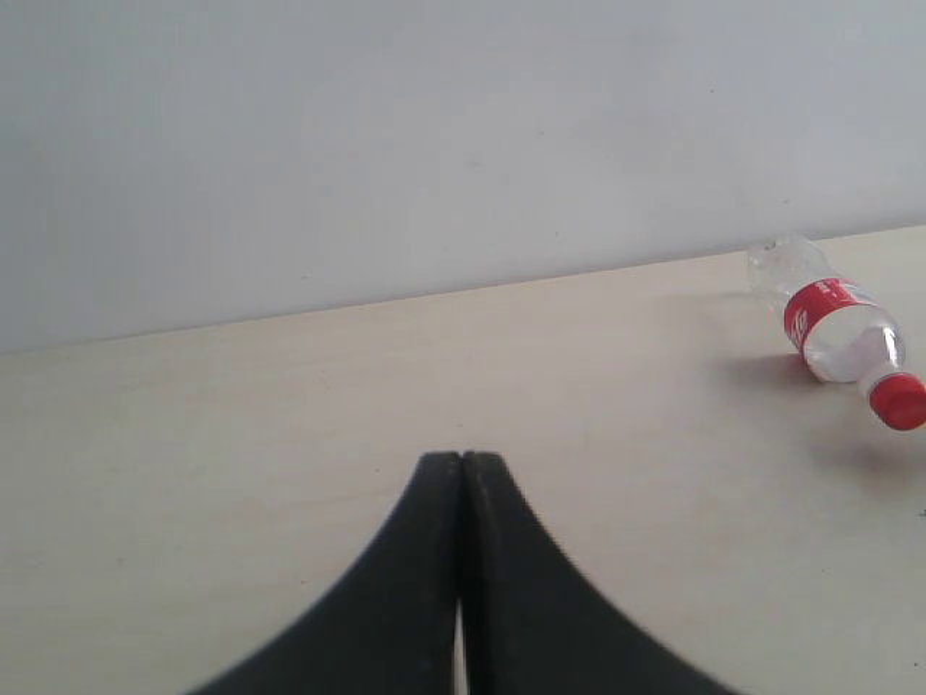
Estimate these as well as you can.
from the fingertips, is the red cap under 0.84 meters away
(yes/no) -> yes
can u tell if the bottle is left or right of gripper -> right
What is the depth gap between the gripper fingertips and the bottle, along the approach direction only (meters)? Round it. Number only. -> 0.34
